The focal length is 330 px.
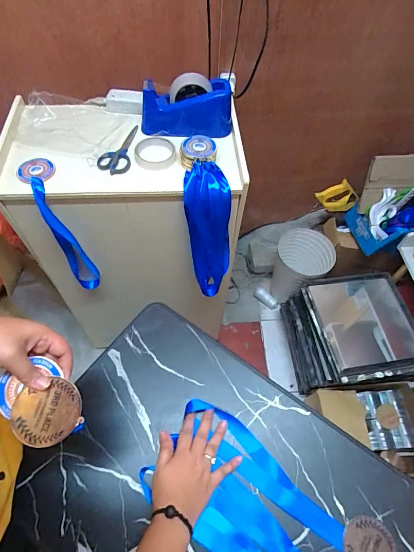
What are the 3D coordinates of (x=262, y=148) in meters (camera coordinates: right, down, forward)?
(0.211, -0.487, 1.241)

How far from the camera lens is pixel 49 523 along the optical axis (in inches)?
19.68

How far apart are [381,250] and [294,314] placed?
1.276ft

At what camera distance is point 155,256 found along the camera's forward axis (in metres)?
0.903

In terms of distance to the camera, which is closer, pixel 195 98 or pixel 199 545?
pixel 199 545

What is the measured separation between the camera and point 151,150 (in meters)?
0.758

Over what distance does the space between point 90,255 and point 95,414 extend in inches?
17.23

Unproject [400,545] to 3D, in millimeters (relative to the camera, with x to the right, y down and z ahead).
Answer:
(285, 396, 490)

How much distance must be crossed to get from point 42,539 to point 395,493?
1.770 ft

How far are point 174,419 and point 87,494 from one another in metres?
0.166

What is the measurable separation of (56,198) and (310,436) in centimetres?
66.4

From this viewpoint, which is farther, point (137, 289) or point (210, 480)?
point (137, 289)

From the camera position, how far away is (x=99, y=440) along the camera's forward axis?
1.821ft

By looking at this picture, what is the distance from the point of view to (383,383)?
1146 mm

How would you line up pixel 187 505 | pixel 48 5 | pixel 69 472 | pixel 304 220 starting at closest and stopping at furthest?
pixel 187 505 → pixel 69 472 → pixel 48 5 → pixel 304 220

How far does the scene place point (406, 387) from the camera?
45.96 inches

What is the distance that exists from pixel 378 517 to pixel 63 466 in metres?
0.495

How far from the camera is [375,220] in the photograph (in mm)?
1204

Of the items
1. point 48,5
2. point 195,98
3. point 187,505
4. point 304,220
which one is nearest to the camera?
point 187,505

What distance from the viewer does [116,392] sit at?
59.6 centimetres

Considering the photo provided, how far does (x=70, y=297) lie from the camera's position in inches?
40.07

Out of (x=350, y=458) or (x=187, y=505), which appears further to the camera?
(x=350, y=458)

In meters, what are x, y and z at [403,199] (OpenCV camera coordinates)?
(0.722, -0.282, 1.196)
